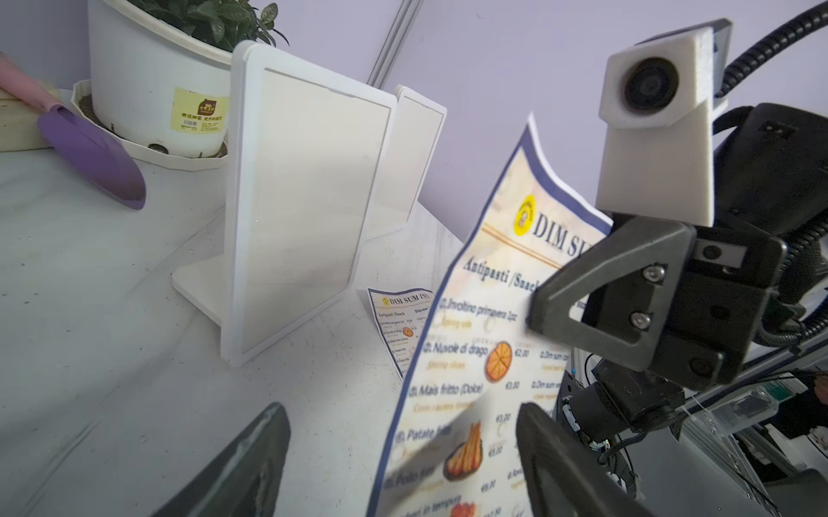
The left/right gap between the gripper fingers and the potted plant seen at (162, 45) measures 24.1 cm left.
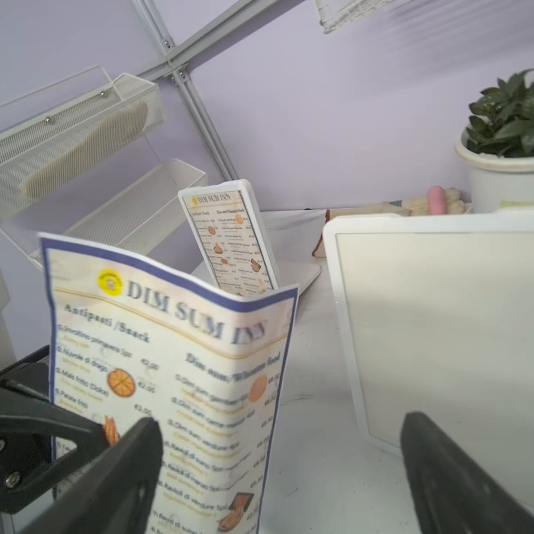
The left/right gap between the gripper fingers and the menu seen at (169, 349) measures 5.1 cm left.
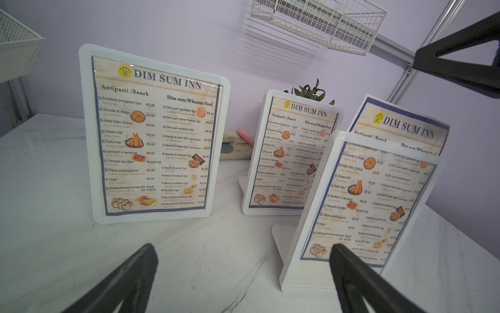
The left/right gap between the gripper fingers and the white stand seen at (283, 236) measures 7.1 cm right.
